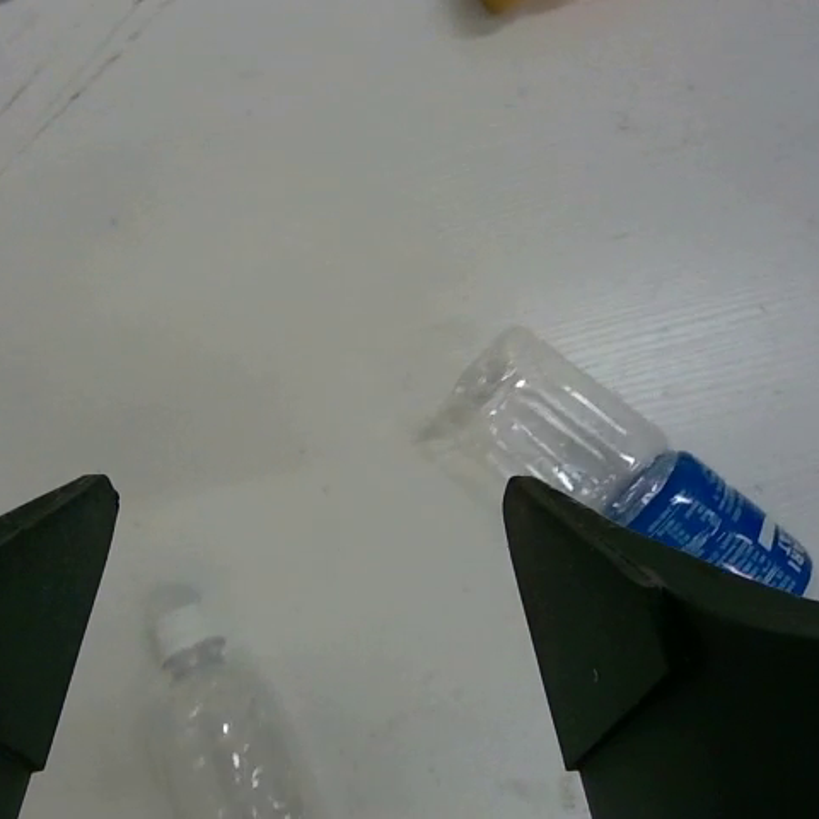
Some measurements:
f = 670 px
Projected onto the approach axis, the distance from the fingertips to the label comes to 6.0 centimetres.
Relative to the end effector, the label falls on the right.
